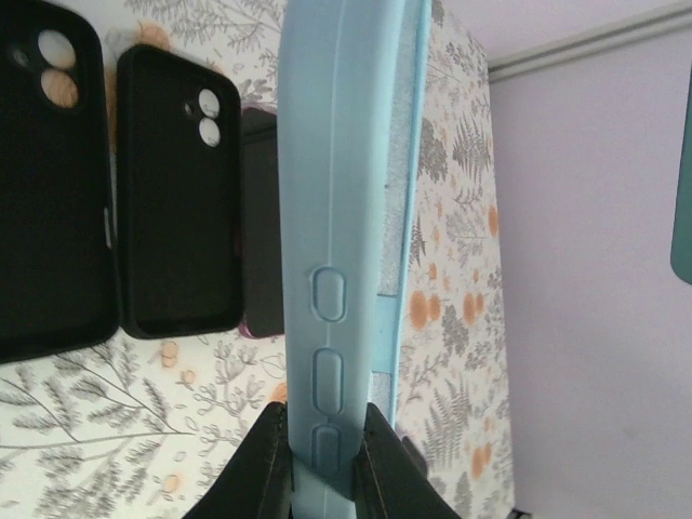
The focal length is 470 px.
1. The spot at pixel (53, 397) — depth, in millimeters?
194 mm.
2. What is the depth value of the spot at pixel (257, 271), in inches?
11.5 in.
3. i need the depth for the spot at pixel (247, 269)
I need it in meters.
0.285 m.
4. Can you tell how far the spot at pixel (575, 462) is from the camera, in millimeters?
736 mm.
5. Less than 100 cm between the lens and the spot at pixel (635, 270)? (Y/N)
Y.
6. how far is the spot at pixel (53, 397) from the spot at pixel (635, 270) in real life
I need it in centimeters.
73.8 cm.
